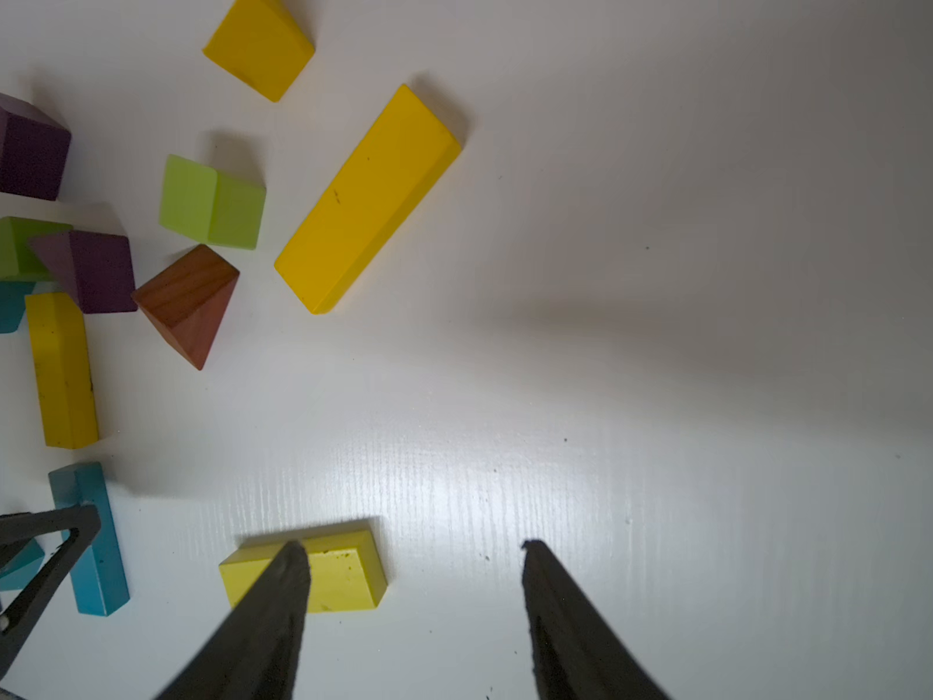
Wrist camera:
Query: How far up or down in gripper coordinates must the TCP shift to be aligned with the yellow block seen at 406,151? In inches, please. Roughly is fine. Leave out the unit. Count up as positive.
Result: 3
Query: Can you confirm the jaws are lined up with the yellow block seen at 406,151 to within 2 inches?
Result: No
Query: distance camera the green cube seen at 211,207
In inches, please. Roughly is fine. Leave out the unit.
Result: 7
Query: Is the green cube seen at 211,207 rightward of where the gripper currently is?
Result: No
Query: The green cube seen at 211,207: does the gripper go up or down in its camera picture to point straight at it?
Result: up
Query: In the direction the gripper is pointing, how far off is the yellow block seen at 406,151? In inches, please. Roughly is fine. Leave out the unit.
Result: 4
